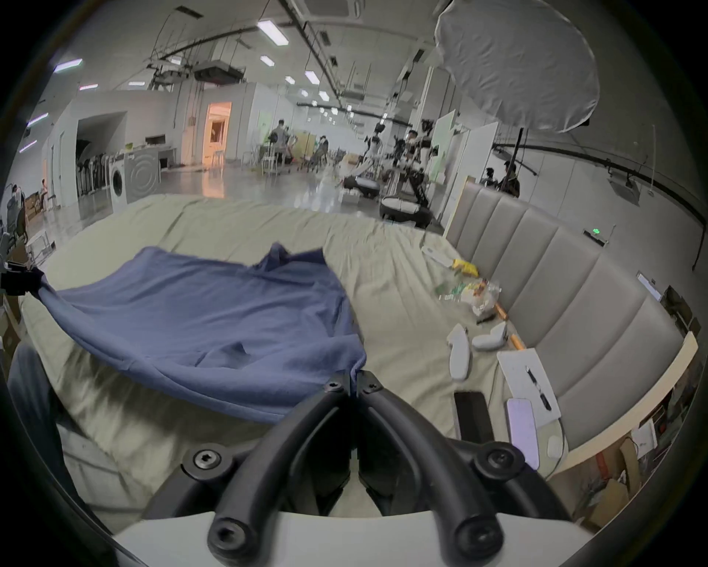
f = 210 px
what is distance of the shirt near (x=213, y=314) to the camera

35 cm

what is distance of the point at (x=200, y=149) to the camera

480 cm

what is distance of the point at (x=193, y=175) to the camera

378 cm

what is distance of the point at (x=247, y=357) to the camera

30 cm

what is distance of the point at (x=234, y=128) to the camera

482 cm

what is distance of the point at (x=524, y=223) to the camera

52 cm

